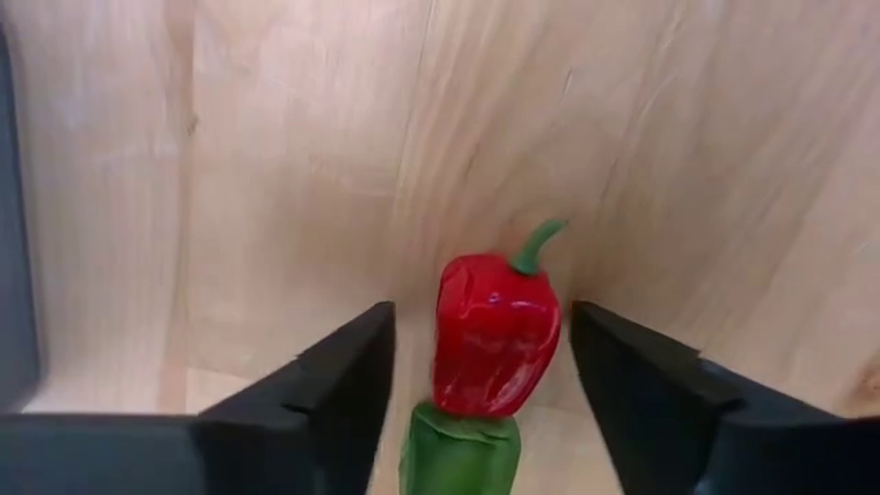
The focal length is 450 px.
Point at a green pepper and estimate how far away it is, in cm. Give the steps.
Location: (459, 459)
Endpoints: (404, 448), (520, 448)
Size in the image = 520 - 404 = 116 px
Actual size ~ 2.8 cm
Distance = focal length * actual size / size in the image = 450 * 2.8 / 116 = 10.9 cm
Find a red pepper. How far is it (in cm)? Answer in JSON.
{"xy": [497, 300], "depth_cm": 9.1}
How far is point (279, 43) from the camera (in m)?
0.092
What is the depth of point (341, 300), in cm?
11.2
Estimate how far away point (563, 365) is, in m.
0.119
